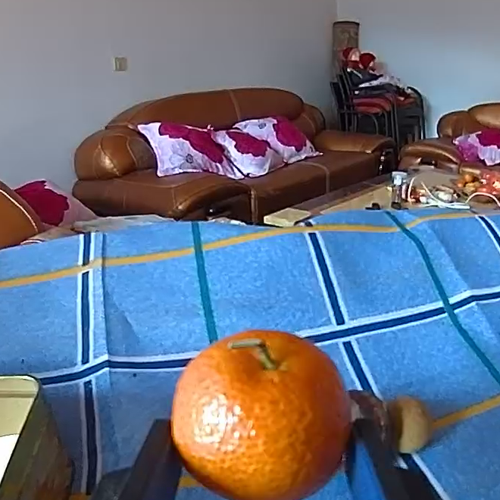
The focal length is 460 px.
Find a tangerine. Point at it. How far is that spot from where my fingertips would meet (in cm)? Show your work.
Where the fingertips would meet: pixel (261, 434), depth ≈ 13.1 cm
Tangerine: pixel (260, 413), depth ≈ 9.7 cm
Forward = object depth - fingertip depth = 9.7 - 13.1 = -3.4 cm
Right of the fingertips ≈ 0.0 cm
Down from the fingertips ≈ -1.4 cm
Distance = √(forward² + right² + down²) = √((-3.4)² + 0.0² + (-1.4)²) = 3.7 cm
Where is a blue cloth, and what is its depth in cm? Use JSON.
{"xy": [467, 314], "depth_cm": 29.0}
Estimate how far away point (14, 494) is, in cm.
14.3
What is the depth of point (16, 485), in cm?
14.7
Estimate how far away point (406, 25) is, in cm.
348.7
